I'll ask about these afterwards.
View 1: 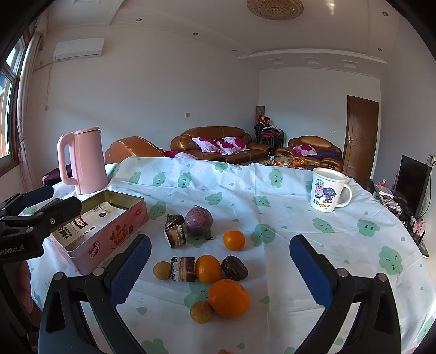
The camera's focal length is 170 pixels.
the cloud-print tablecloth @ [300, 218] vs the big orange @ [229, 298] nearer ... the big orange
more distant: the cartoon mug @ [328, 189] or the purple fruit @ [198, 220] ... the cartoon mug
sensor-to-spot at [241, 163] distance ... 111.3 inches
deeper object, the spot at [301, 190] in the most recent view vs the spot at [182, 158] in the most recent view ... the spot at [182, 158] in the most recent view
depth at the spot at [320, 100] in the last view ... 129.8 inches
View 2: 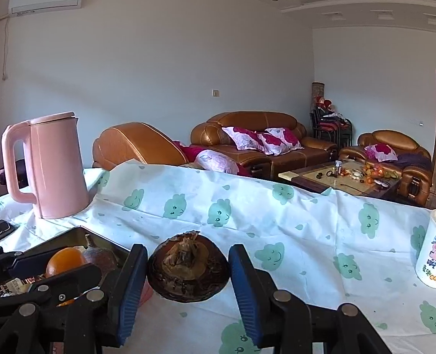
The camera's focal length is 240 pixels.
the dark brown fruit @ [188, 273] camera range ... 4.1 inches
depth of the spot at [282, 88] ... 147.6 inches
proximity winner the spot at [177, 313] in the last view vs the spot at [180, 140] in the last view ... the spot at [177, 313] in the last view
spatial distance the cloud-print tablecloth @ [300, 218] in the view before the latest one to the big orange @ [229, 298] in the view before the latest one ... 10.7 inches
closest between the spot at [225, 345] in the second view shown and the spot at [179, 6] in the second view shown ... the spot at [225, 345] in the second view shown
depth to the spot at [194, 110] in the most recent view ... 112.5 inches
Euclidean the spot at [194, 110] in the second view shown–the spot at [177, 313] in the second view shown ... 111.1 inches
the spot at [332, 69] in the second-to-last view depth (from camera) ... 108.3 inches
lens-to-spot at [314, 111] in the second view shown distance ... 156.4 inches
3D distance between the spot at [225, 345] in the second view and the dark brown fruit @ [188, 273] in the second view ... 5.7 inches
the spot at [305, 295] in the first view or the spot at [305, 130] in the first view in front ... the spot at [305, 295] in the first view
